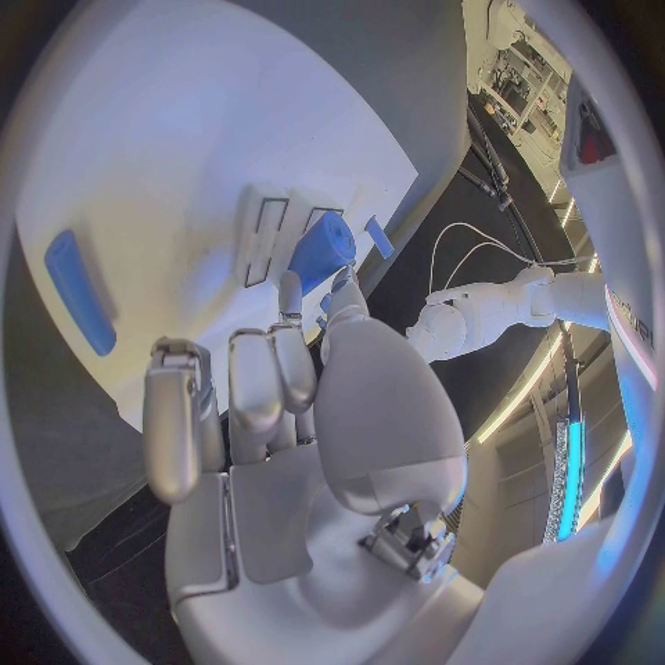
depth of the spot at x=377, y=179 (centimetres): 17
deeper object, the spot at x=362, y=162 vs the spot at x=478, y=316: spot at x=478, y=316
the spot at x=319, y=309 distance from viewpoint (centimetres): 32
